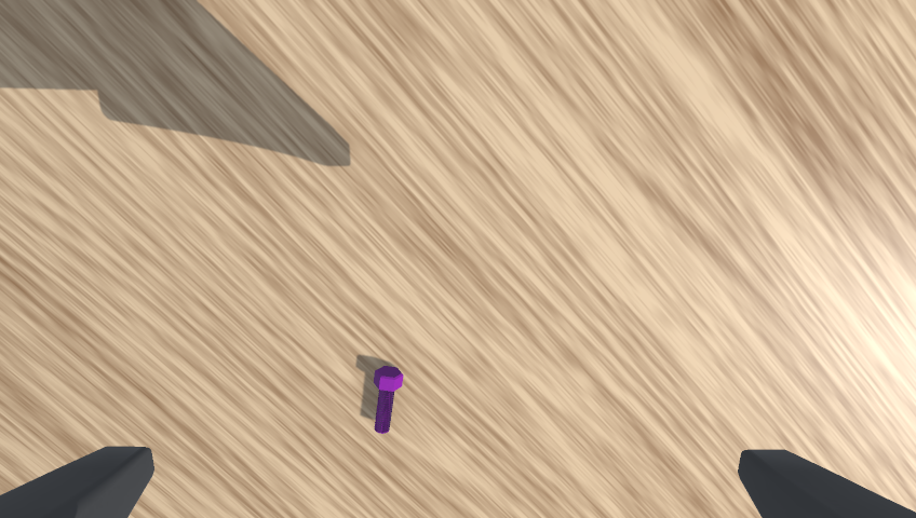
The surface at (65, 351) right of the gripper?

No

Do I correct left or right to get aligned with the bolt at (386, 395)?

It's left for the bolt at (386, 395).

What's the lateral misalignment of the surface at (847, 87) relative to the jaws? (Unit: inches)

Something like 4.3 inches to the right.

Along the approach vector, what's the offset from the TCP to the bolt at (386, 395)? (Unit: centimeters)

Around 7.7 centimeters forward.

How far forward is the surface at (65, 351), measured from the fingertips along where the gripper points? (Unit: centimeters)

About 8.5 centimeters, forward only.

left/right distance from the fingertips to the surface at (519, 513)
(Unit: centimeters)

Estimate: 2.3 centimeters to the right.

